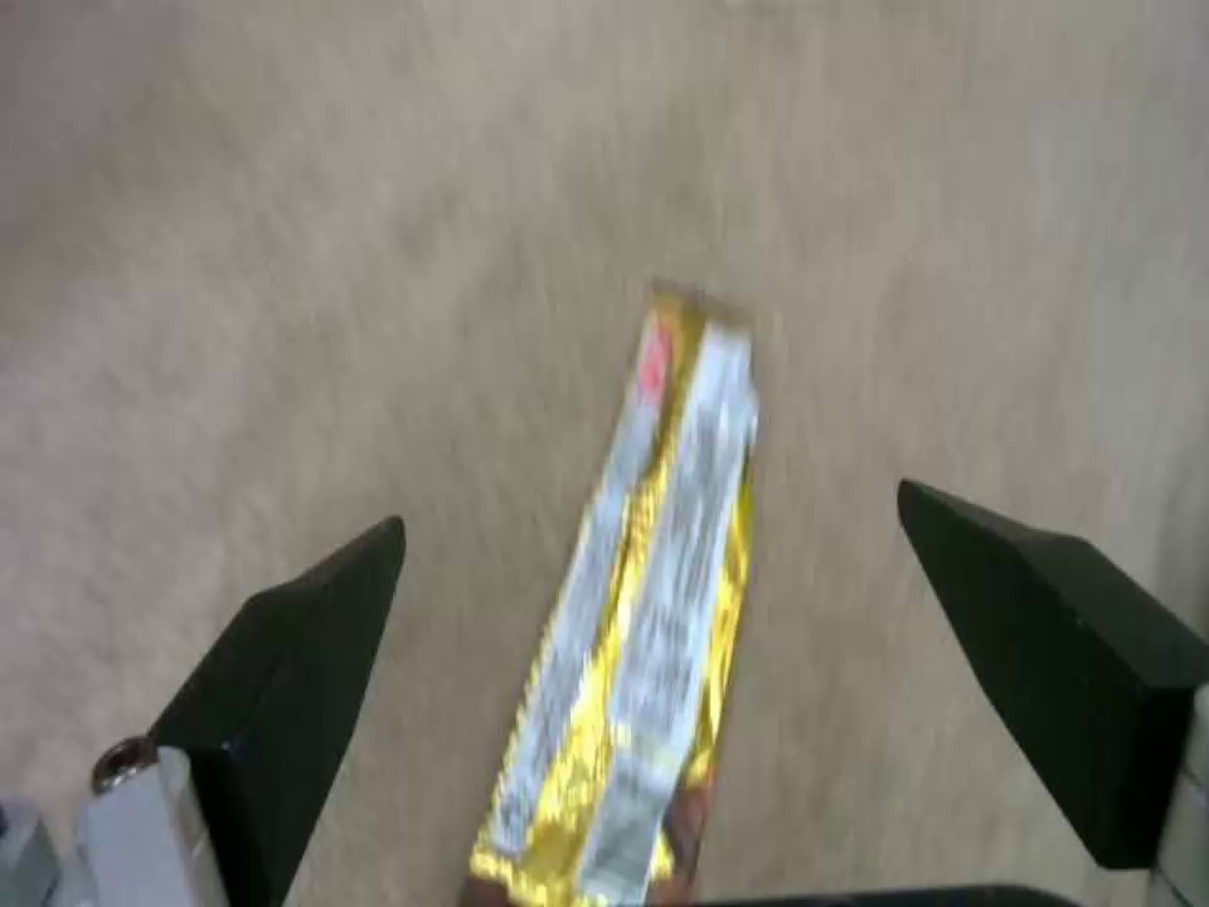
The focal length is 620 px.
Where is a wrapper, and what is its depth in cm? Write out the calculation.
Pixel: (606, 776)
Edges: (559, 595), (732, 651)
Apparent size = √((732 - 559)² + (651 - 595)²) = 182 px
Real size ≈ 6.4 cm
Depth = focal length × real size / apparent size = 620 × 6.4 / 182 = 21.8 cm
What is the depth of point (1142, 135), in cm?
34.1
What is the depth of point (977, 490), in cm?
25.8
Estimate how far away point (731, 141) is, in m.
0.312
